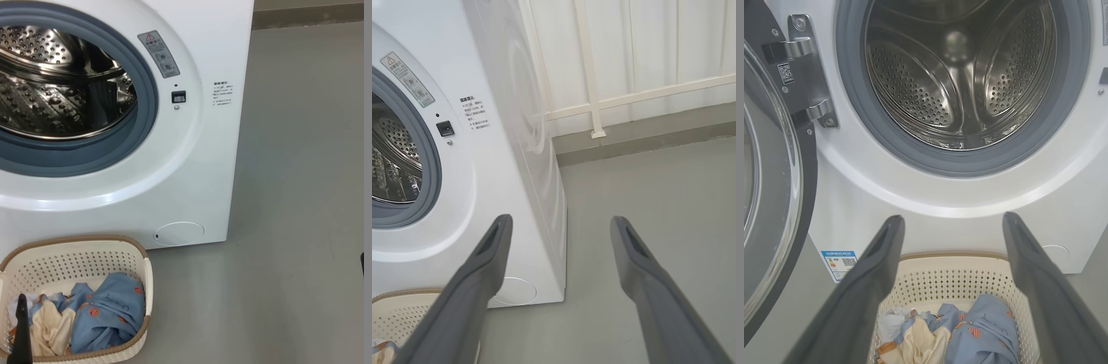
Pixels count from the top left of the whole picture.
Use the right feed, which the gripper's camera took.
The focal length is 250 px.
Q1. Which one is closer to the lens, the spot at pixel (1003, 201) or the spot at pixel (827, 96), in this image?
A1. The spot at pixel (827, 96) is closer.

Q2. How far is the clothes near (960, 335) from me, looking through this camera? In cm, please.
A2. The clothes near (960, 335) sits about 40.3 centimetres away.

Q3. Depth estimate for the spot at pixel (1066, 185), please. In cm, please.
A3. Maybe 41.2 centimetres.

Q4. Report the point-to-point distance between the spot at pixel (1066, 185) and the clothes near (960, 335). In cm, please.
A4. Looks like 30.8 centimetres.

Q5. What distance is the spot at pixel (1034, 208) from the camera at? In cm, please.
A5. It's roughly 44.6 centimetres from the lens.

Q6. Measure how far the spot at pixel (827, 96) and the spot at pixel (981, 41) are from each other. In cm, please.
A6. approx 44.3 centimetres

